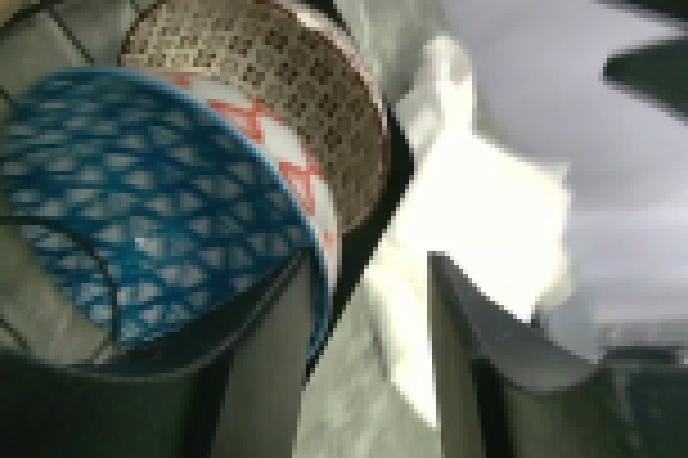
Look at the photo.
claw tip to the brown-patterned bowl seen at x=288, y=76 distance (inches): 3.3
